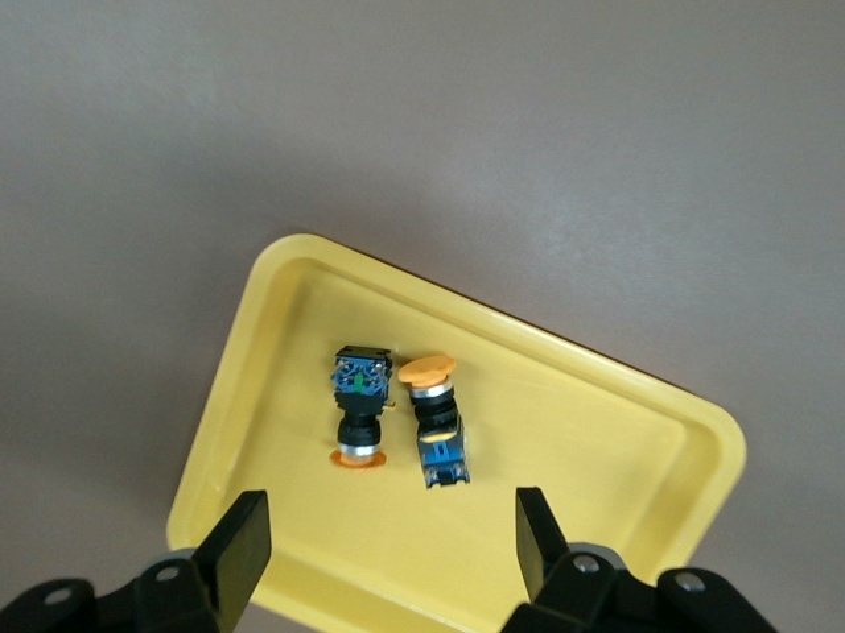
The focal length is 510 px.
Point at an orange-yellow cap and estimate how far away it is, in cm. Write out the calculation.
Position in the image: (427, 372)
Edges: (398, 379), (456, 365)
Apparent size = √((456 − 398)² + (379 − 365)²) = 60 px
Actual size ≈ 3.7 cm
Depth = focal length × actual size ÷ apparent size = 510 × 3.7 ÷ 60 = 31.4 cm
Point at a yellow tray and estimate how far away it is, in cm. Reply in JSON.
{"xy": [635, 460], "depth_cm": 35.0}
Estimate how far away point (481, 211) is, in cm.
32.8
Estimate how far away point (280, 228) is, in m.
0.342
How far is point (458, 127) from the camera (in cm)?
31.9
